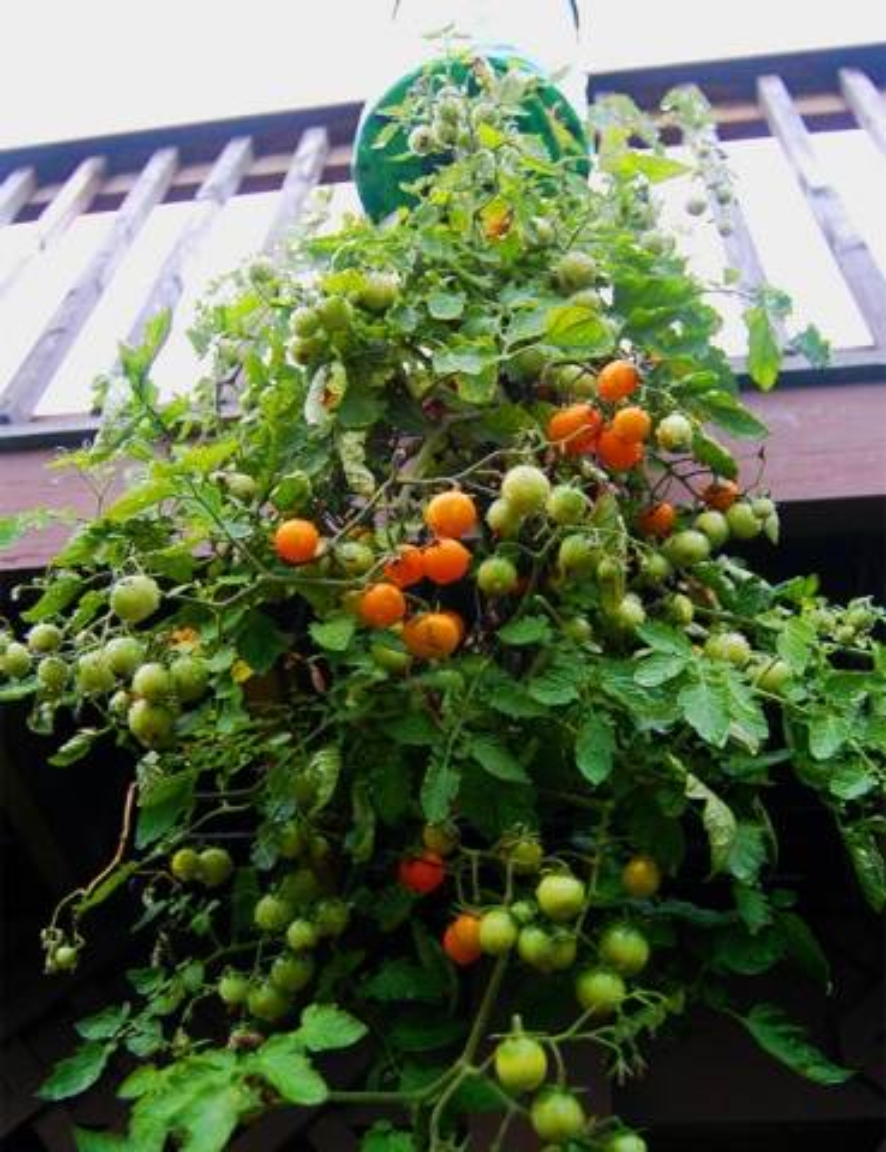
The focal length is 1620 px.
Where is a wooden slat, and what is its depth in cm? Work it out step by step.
Location: (193, 234)
Opposite edges: (130, 346), (246, 138)
Size in pixels = √((246 - 130)² + (346 - 138)²) = 238 px
Physical size ≈ 40.9 cm
Distance from the camera = focal length × physical size / size in pixels = 1620 × 40.9 / 238 = 278.4 cm
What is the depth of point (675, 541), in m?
1.539
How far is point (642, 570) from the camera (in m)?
1.519
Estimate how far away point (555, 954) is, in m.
1.364
